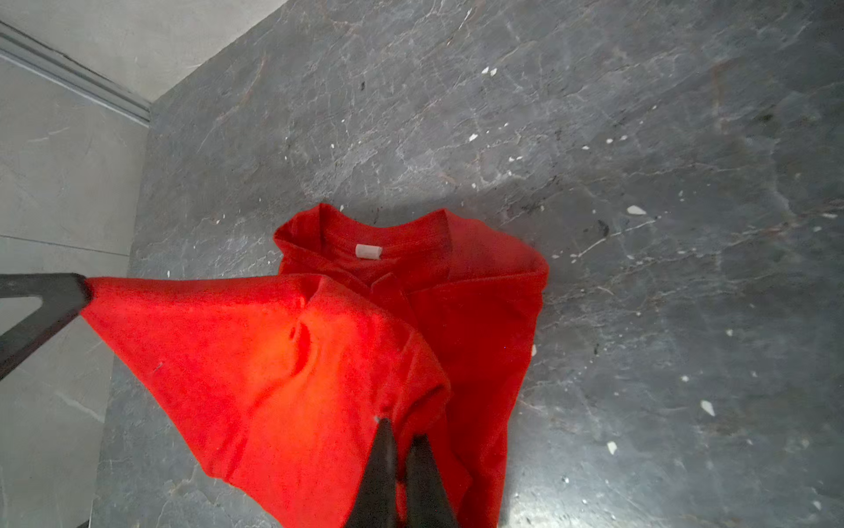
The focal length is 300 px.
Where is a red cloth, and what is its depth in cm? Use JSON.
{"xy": [274, 364], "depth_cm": 16.8}
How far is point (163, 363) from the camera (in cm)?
16.7
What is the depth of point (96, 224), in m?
0.546
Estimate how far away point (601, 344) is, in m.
0.179
